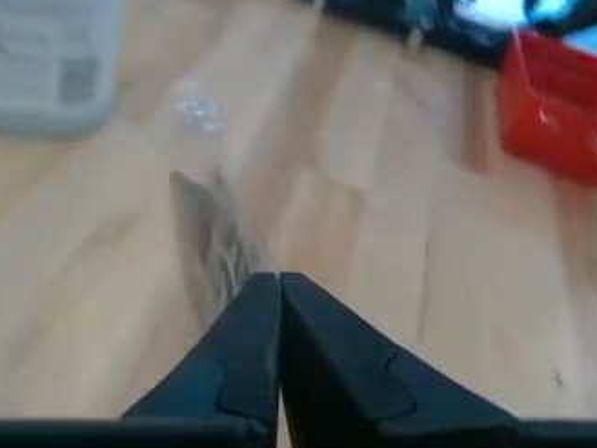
**Question:** Is point (206, 77) nearer to the camera than point (181, 290), or the other way round?
**Answer:** Point (181, 290).

**Question:** In terms of distance from the camera, does point (486, 135) exceed point (288, 399)? Answer yes or no.
**Answer:** Yes.

**Question:** What's the distance to point (386, 82) from the camera position in metres?
**Answer:** ~0.532 metres.

